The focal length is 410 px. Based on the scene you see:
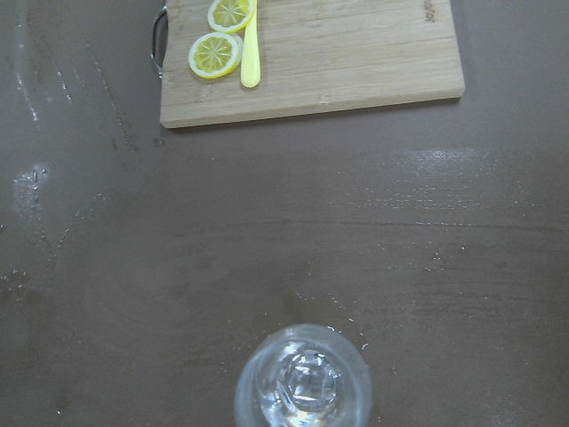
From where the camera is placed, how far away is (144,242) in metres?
0.443

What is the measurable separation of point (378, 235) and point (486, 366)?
15.0 cm

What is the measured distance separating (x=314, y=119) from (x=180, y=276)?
0.723 feet

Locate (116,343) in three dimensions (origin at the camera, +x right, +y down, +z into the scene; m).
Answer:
(-0.171, 0.134, 0.418)

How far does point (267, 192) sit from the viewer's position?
0.438 m

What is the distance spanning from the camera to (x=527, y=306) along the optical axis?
0.373 meters

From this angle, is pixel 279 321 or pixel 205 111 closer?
pixel 279 321

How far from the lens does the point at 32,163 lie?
49.0cm

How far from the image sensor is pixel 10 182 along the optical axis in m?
0.487

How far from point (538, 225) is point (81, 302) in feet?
1.528

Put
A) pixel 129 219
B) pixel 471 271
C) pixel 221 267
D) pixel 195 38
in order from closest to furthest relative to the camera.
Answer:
pixel 471 271 → pixel 221 267 → pixel 129 219 → pixel 195 38

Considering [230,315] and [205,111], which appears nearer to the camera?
[230,315]

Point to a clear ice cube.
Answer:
(307, 385)

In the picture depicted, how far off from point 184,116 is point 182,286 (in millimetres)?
185

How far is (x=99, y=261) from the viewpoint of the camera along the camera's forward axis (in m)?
0.445

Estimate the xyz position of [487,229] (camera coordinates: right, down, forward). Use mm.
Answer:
(194, 17, 395)

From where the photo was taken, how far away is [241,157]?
0.453m

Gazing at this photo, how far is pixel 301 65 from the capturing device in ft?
1.487
